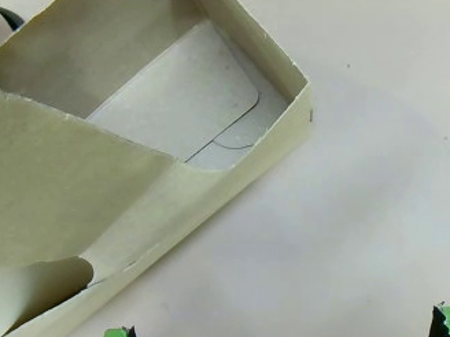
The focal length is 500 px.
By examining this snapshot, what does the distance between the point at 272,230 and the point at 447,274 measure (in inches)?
3.47

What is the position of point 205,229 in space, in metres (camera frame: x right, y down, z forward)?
(-0.010, 0.030, 0.244)

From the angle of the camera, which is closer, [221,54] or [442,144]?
[442,144]

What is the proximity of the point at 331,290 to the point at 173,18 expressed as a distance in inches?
6.08

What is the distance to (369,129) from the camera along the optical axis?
23.4 centimetres

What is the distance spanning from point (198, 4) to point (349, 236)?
0.450 feet

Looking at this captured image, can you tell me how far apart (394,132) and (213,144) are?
89mm

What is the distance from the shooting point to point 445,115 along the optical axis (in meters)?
0.227

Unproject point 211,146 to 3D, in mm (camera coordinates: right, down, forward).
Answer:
(-7, -11, 248)

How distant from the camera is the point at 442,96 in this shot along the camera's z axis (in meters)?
0.228

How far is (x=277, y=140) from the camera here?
0.670 feet

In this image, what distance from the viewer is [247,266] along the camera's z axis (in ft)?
0.780

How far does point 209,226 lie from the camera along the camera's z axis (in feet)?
0.801

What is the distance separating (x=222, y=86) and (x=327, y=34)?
0.195 feet

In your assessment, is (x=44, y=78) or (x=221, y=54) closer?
(x=44, y=78)

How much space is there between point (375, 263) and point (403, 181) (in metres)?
0.042

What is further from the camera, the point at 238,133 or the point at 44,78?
the point at 238,133

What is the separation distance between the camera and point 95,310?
24.5cm

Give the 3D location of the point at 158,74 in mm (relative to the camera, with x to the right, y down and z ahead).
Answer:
(-35, -50, 259)

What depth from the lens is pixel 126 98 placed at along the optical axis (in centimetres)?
26.1

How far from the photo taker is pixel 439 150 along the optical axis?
22.5 cm
